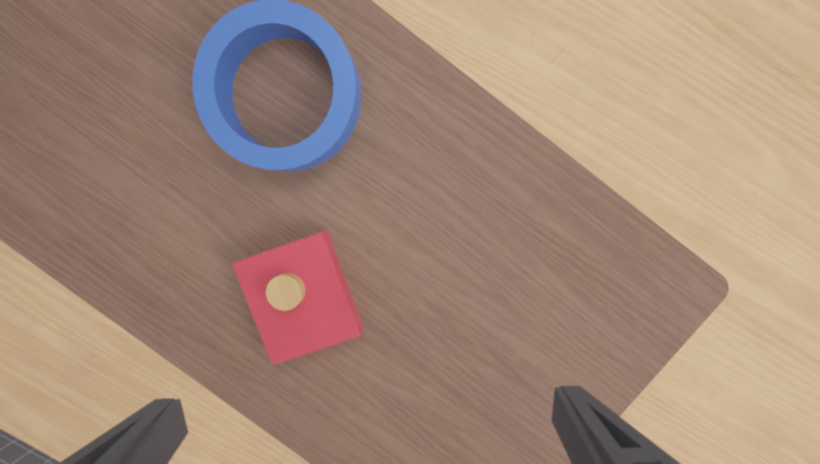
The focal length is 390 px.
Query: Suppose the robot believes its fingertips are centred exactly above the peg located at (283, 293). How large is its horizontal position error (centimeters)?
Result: 8.2
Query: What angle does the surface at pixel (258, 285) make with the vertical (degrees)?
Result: 90
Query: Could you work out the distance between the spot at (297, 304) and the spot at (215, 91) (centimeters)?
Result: 14.6
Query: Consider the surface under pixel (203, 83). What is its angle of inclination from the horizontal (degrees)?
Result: 0
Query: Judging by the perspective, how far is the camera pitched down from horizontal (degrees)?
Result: 84
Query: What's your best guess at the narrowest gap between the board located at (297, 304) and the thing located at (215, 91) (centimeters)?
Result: 4.5
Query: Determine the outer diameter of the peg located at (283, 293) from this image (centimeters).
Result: 2.4
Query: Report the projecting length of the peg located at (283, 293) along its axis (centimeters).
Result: 0.8
